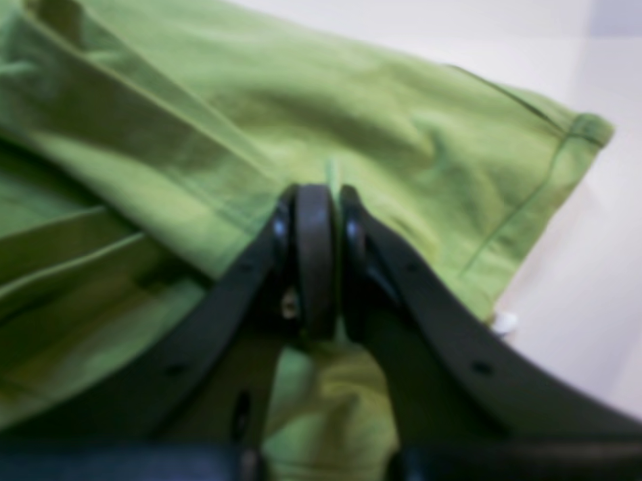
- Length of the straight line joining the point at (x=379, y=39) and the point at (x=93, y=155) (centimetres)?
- Looks like 13.4 centimetres.
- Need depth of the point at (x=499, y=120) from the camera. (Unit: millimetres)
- Around 136 millimetres.
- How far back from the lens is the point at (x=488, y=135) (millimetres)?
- It's about 135 millimetres away.
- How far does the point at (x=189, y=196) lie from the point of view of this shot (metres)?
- 0.120 metres from the camera.
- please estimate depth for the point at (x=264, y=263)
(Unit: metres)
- 0.086 metres.
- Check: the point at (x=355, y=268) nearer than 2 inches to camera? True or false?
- False
